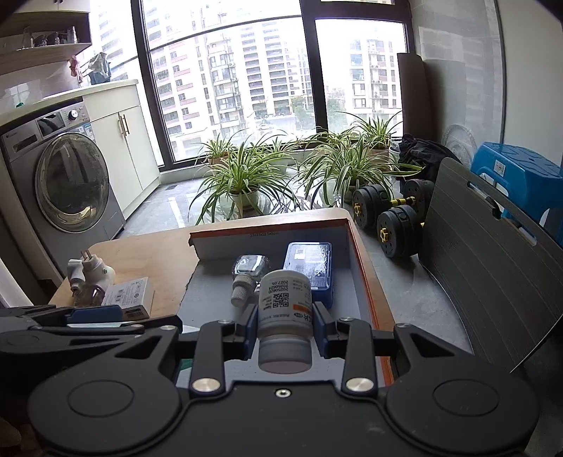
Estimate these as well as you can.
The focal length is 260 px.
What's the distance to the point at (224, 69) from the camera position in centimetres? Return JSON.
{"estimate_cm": 146.4}
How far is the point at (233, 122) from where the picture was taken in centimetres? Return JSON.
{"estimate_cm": 169.7}
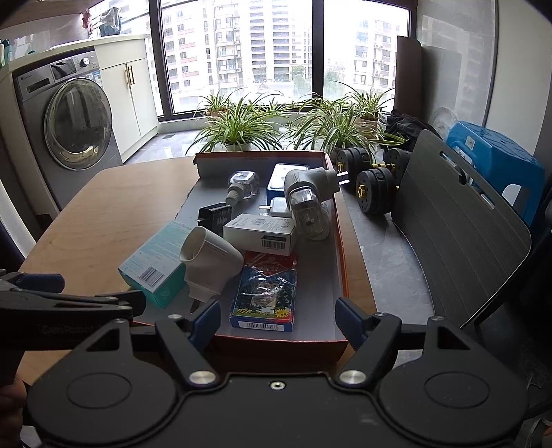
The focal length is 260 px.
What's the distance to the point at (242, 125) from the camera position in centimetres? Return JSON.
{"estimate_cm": 116.1}
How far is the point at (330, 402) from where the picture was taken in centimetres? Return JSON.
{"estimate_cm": 4.8}
